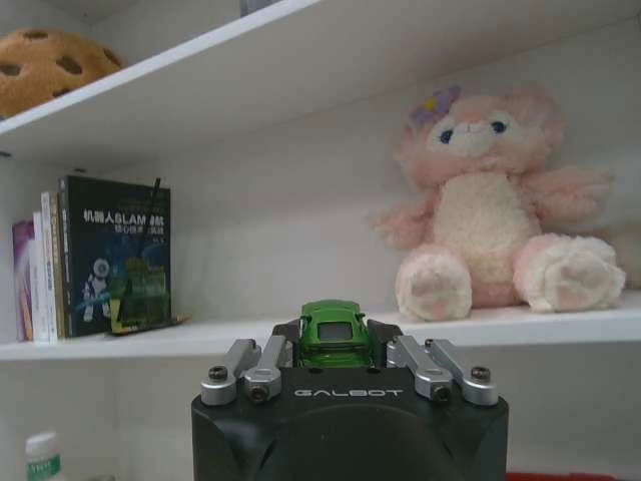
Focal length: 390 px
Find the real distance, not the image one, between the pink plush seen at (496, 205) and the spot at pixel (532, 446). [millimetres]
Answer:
about 333 mm
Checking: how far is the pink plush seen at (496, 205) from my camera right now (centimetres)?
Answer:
about 41.1 cm
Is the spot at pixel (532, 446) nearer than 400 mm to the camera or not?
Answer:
no
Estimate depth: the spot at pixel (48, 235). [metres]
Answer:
about 0.629 m
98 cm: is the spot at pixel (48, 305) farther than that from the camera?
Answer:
no
